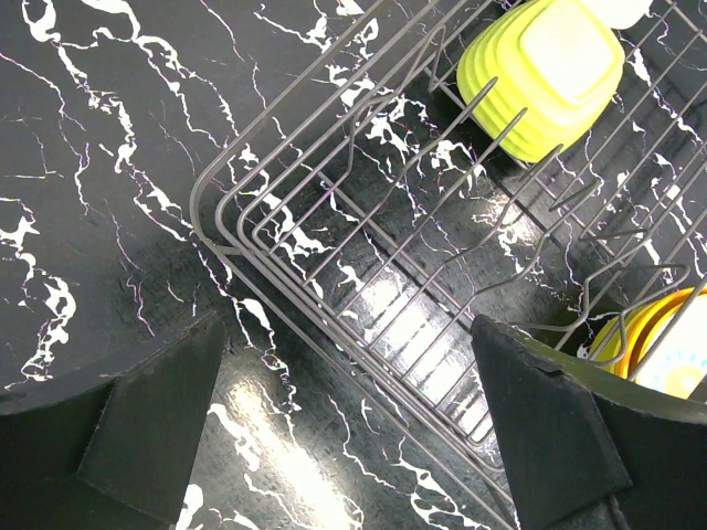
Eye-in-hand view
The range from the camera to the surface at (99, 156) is 28.6 centimeters.
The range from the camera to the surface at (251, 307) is 29.5 centimeters.
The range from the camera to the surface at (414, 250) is 31.6 centimeters.
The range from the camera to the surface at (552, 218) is 33.5 centimeters.
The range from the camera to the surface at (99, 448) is 7.6 centimeters.
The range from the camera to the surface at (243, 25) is 30.8 centimeters.
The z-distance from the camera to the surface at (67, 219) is 28.1 centimeters.
